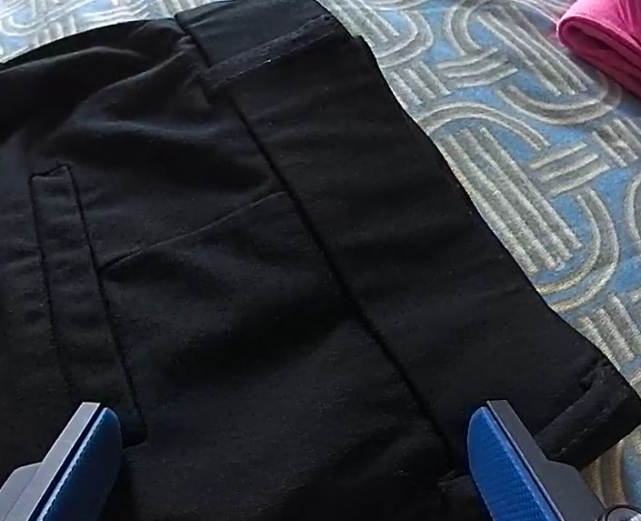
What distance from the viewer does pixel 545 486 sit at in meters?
0.085

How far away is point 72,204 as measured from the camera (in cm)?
16.2

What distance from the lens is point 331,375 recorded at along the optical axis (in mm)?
134

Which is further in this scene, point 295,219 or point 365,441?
point 295,219

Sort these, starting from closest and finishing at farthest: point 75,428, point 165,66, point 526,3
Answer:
point 75,428
point 165,66
point 526,3

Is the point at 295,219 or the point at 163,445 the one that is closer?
the point at 163,445

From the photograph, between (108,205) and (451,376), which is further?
(108,205)

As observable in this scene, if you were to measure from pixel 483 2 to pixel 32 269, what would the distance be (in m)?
0.240

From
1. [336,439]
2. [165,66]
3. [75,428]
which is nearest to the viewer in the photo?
[75,428]

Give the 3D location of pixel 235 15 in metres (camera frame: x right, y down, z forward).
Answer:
(-0.031, -0.092, 0.196)

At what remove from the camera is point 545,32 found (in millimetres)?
246

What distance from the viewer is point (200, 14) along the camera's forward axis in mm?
199

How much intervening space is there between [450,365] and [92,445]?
0.085m

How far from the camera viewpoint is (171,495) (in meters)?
0.117

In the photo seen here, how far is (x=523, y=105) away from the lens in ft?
0.734

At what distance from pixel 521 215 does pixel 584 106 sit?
0.073 m

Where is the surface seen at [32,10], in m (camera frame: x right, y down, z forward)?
(-0.167, -0.147, 0.274)

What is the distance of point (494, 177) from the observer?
0.657 feet

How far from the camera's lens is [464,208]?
0.160 meters

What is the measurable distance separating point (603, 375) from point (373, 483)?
6.7 centimetres

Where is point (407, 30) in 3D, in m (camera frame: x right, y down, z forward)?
(0.042, -0.107, 0.246)

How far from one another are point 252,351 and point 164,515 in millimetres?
46

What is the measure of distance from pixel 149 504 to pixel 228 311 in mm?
52
